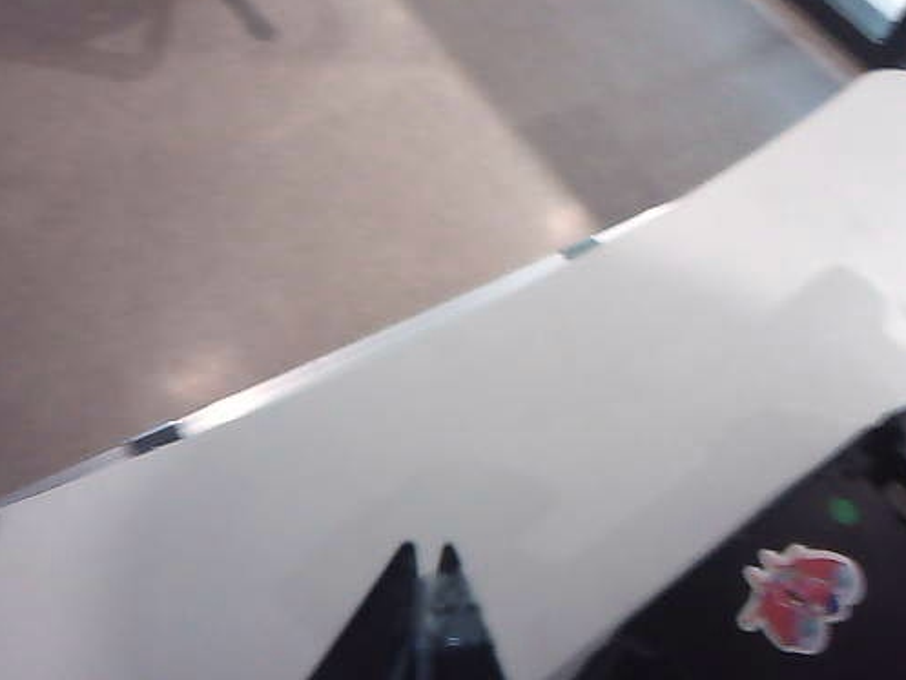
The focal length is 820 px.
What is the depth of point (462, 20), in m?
1.492
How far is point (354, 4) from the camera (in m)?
1.467
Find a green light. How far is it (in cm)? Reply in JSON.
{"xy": [843, 511], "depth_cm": 31.6}
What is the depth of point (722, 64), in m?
1.537
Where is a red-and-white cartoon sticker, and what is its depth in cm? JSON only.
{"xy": [806, 589], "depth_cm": 29.7}
